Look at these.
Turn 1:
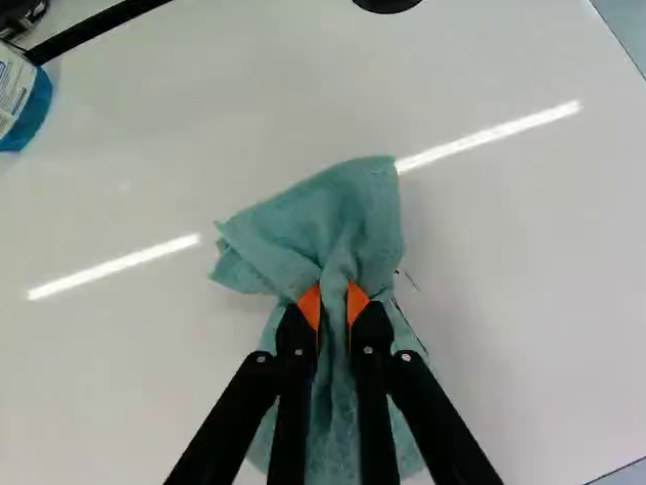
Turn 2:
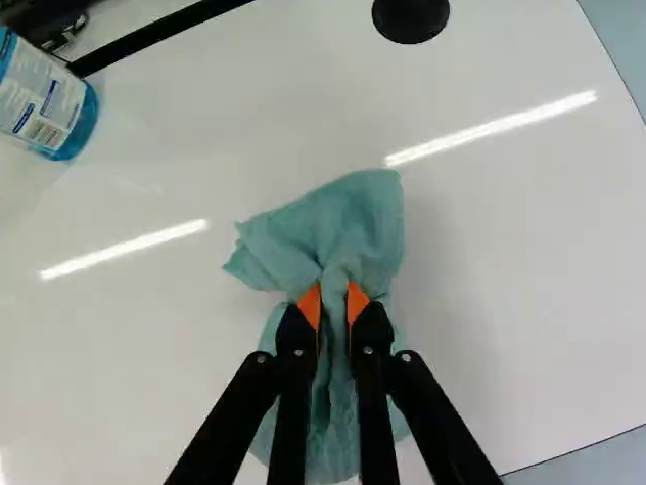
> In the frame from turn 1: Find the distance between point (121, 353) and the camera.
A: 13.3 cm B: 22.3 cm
B
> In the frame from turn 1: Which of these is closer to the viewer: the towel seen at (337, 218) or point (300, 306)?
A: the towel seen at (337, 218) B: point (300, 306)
B
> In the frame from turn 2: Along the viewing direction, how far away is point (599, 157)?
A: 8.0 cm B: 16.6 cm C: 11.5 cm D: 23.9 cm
D
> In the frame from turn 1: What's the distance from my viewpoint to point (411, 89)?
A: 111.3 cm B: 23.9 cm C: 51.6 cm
B
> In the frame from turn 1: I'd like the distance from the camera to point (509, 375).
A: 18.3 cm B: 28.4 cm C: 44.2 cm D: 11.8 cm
A
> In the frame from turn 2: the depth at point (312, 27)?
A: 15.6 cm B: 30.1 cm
B
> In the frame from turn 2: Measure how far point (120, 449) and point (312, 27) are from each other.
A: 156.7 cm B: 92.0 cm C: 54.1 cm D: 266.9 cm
C
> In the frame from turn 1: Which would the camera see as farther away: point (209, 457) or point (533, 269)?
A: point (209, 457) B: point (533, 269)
B
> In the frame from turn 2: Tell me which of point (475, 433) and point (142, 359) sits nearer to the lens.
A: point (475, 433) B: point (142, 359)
A
